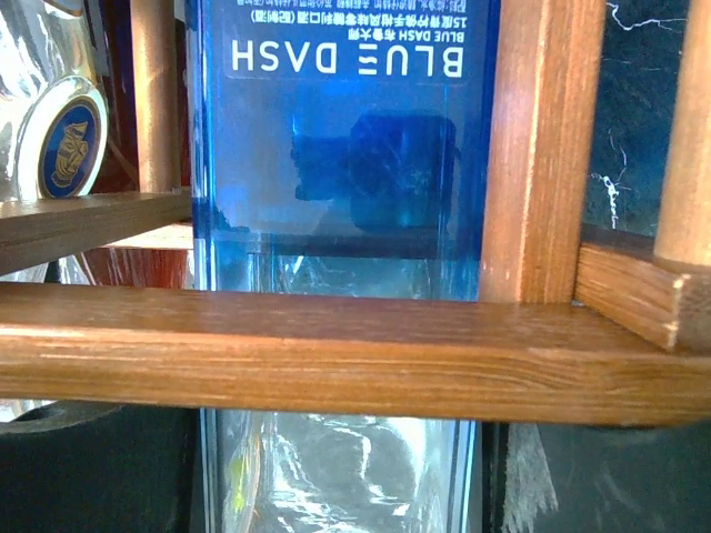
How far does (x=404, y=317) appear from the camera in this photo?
0.065m

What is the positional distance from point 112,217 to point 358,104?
61mm

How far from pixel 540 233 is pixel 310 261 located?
0.044 meters

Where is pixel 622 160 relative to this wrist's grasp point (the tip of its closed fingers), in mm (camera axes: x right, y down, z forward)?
(115, -64, 50)

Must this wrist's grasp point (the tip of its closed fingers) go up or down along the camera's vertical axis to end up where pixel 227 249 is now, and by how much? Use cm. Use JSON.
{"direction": "up", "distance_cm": 2.2}

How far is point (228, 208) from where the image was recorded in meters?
0.093

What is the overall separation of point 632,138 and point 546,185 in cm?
16.3

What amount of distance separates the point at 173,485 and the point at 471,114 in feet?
0.267

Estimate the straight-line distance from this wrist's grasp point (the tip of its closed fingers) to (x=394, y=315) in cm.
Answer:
8.5

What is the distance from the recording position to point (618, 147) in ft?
0.654

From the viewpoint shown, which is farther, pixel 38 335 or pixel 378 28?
pixel 378 28

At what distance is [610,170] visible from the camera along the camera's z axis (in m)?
0.203

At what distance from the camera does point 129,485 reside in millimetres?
65

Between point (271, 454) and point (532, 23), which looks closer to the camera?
point (532, 23)

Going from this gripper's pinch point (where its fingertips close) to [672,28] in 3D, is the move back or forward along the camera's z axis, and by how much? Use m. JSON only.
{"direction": "forward", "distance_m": 0.032}

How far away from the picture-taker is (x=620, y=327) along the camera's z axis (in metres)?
0.061

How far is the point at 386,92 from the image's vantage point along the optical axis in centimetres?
8.6

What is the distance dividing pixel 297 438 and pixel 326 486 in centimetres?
1.4

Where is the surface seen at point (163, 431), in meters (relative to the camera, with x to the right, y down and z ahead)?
(-0.030, 0.026, 0.076)

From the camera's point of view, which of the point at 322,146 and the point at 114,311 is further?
the point at 322,146

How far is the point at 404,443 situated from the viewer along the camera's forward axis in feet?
0.330

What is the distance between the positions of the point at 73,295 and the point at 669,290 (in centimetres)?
7.8

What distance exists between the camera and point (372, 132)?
3.46 inches

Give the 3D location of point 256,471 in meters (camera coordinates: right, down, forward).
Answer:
(-0.022, 0.045, 0.105)

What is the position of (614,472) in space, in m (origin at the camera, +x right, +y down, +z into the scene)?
(0.026, 0.021, 0.047)
